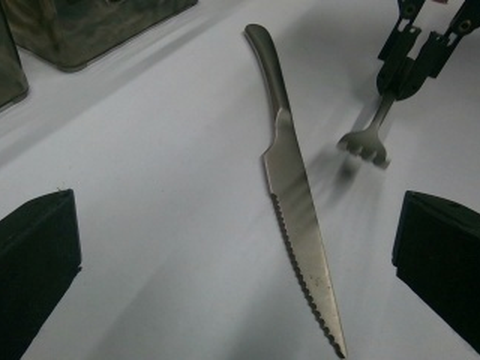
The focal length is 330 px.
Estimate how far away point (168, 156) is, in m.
0.17
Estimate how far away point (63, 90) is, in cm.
19.1
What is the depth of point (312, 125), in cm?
19.7
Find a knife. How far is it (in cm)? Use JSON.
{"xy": [290, 189], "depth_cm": 16.1}
